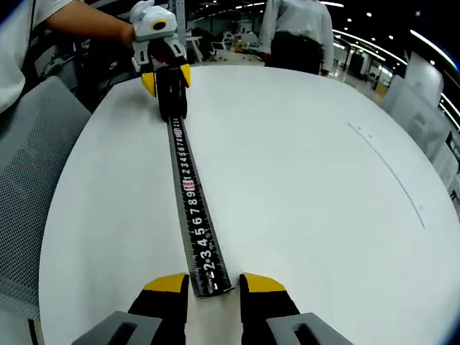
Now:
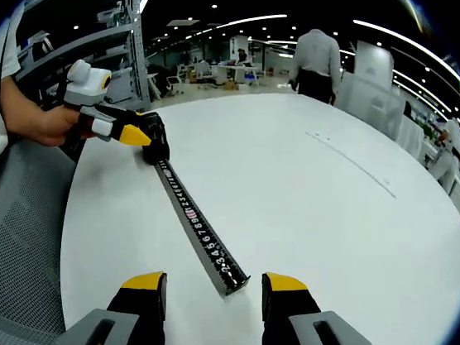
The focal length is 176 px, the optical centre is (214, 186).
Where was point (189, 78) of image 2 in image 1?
[234, 46]
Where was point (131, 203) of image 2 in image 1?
[131, 160]
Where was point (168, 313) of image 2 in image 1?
hidden
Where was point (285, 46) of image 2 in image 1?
[338, 36]
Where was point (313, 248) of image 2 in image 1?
[324, 266]
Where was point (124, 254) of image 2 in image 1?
[106, 217]
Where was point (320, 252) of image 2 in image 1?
[330, 273]
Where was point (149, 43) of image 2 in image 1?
[196, 7]
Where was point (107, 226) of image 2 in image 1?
[99, 182]
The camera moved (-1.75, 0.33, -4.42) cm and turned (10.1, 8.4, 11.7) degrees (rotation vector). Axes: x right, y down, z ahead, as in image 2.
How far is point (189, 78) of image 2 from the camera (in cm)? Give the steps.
In image 1: (234, 46)
Lens distortion: too large to triangulate
Estimated depth: about 447.7 cm
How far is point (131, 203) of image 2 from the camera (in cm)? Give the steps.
In image 1: (131, 160)
Lens distortion: too large to triangulate
Estimated depth: about 23.6 cm
